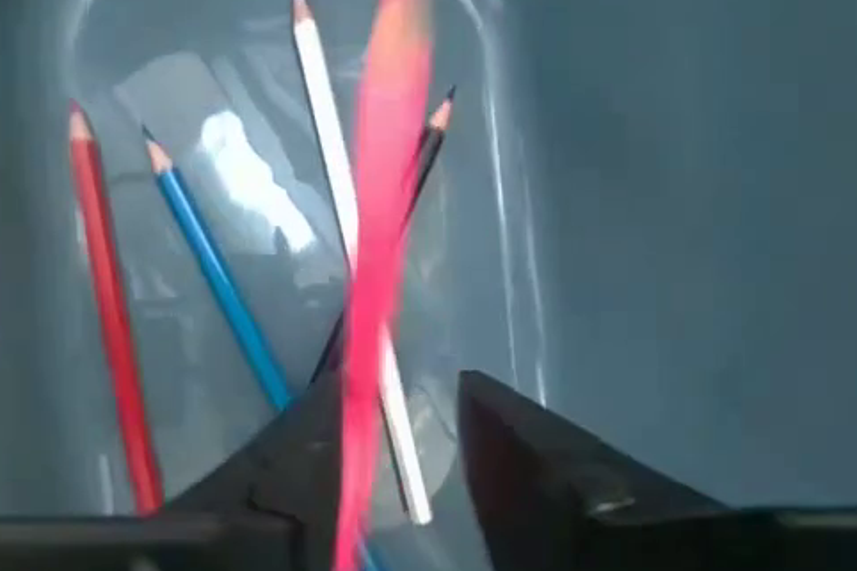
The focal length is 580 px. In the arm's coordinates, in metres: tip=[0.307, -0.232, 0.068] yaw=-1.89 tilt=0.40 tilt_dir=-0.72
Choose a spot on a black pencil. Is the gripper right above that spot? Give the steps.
Black pencil: at (432, 137)
Spot straight below the gripper: (338, 353)
Offset right in the image ≈ 0.030 m
Offset up in the image ≈ 0.070 m
Image right, in the arm's axes = (cos(yaw), sin(yaw)) = (cos(-1.89), sin(-1.89)) = (-0.314, -0.949)
Image up, in the arm's axes = (-sin(yaw), cos(yaw)) = (0.949, -0.314)
Move = offset right × image right + offset up × image up = 0.030 × (-0.314, -0.949) + 0.070 × (0.949, -0.314) = (0.057, -0.050) m
New position = tip + move = (0.307, -0.232) + (0.057, -0.050) = (0.364, -0.282) m
Length of the move = √(0.057² + (-0.050)²) = 0.076 m
Lined up (within 0.02 m)? 0.076 ≥ 0.02, so no
